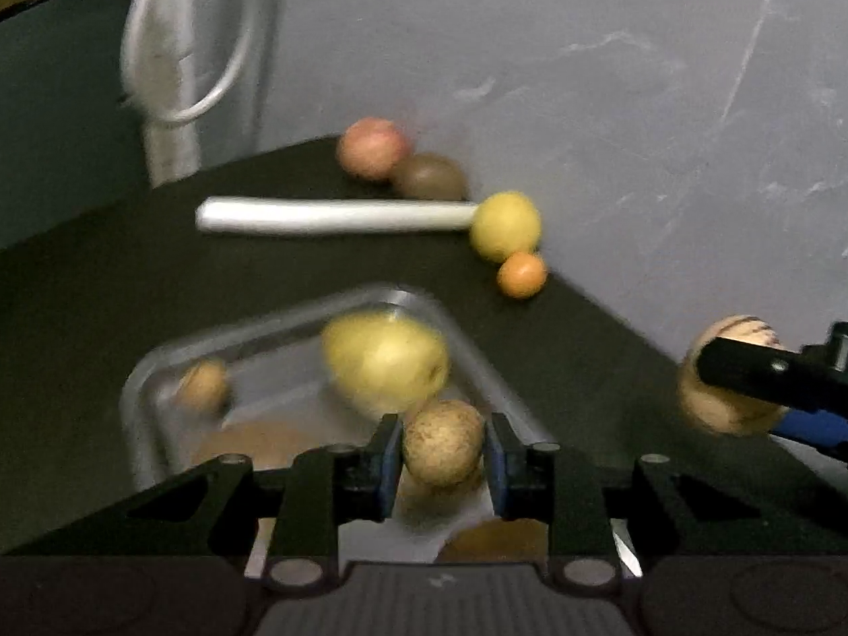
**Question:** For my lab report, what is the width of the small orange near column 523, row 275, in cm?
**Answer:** Roughly 3.8cm.

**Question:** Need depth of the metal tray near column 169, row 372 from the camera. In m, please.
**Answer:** Roughly 0.255m.

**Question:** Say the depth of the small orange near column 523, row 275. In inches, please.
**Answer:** Roughly 14.0in.

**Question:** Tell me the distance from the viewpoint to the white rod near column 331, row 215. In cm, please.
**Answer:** Roughly 37.8cm.

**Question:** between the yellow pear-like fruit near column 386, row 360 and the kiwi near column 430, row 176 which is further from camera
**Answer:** The kiwi.

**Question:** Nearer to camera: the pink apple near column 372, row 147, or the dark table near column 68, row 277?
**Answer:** The dark table.

